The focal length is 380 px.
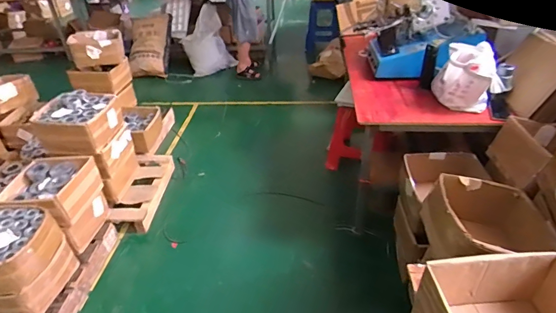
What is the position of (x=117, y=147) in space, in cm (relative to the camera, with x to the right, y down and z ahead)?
(-84.5, -4.9, 200.4)

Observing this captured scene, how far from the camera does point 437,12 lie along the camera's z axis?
1.752 metres

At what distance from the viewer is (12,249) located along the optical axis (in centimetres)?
141.4

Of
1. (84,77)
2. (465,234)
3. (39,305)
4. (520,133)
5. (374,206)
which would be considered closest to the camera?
(465,234)

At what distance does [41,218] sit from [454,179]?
157.5 cm

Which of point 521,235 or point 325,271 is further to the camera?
point 325,271

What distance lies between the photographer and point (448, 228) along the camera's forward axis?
1.132 meters

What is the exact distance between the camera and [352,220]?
6.413 feet

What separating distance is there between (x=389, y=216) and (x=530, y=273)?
998 millimetres

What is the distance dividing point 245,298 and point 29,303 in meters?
0.852

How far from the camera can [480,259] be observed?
829 millimetres

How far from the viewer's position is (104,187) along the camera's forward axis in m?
1.951

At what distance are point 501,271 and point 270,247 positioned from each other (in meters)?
1.242

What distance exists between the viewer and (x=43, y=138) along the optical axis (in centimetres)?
179.4

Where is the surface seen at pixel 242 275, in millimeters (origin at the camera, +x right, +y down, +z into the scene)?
(-169, 569, 1825)

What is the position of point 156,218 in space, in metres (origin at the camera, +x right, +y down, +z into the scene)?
(-0.665, 0.340, 2.082)

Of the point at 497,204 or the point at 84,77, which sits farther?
the point at 84,77

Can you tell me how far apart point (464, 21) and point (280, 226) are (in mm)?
1369

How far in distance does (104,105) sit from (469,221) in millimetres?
1731

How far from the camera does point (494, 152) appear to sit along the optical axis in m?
1.477

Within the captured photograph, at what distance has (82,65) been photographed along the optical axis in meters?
2.458

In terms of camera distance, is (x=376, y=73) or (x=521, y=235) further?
(x=376, y=73)

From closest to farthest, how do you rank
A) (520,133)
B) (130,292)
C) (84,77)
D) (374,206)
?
(520,133) → (130,292) → (374,206) → (84,77)
